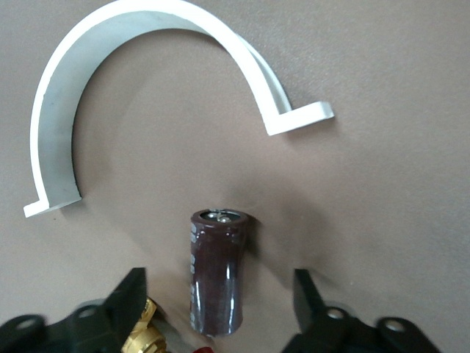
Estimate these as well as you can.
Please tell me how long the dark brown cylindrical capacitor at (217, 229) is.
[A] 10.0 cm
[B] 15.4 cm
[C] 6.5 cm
[C] 6.5 cm
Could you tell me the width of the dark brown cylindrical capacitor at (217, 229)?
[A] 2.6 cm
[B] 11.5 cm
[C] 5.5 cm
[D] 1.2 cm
[A] 2.6 cm
